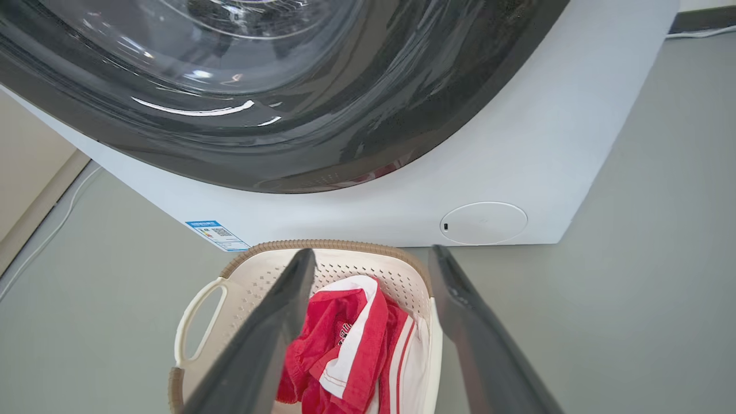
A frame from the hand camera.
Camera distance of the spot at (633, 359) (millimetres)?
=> 312 millimetres
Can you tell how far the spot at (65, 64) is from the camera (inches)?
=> 9 inches
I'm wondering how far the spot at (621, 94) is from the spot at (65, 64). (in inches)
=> 18 inches
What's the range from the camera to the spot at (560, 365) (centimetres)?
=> 33 centimetres
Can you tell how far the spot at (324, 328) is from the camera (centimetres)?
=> 39 centimetres
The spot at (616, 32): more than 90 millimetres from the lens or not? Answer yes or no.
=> yes
